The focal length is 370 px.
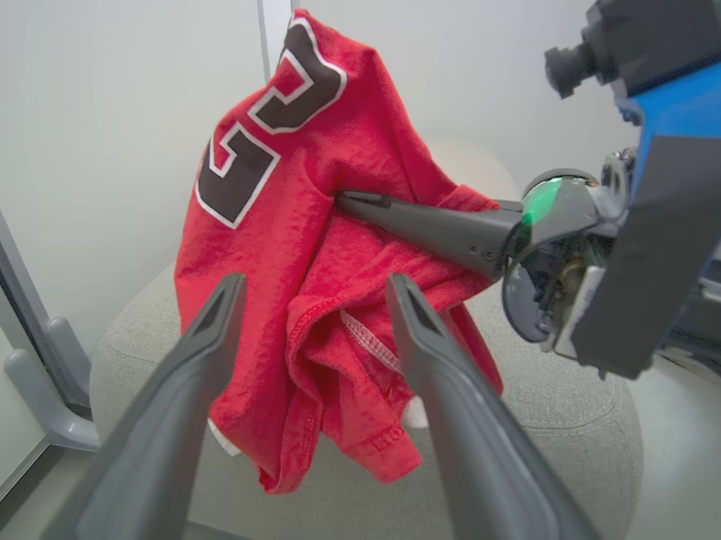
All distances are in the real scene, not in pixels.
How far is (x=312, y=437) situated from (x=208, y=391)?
92 millimetres

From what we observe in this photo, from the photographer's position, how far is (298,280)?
0.518 feet

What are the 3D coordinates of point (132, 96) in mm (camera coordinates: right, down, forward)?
(-456, -349, 680)

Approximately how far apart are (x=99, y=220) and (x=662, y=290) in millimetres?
774

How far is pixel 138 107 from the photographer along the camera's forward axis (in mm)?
699

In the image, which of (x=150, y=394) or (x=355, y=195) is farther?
(x=355, y=195)

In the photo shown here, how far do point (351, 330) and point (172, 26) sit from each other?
3.139ft

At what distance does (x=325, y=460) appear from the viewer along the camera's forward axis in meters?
0.31

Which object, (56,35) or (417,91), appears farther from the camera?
(417,91)

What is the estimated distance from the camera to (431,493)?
11.78 inches

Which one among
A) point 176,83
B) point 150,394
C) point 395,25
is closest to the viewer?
point 150,394

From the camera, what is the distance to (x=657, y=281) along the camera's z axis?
0.10 m

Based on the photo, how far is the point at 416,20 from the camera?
104.9cm

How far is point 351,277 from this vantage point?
0.16 m

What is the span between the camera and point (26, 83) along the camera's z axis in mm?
469

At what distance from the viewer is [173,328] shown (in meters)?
0.37

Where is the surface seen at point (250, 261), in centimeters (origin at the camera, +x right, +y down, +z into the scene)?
(-5.0, -0.4, 16.3)

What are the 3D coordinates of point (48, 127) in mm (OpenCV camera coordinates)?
(-484, -221, 510)

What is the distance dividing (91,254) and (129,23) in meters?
0.46

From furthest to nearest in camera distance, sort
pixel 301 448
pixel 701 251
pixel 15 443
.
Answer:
1. pixel 15 443
2. pixel 301 448
3. pixel 701 251

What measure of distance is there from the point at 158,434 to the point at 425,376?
0.05 meters

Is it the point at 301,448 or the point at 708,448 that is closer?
the point at 301,448

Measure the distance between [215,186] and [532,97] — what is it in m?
1.17
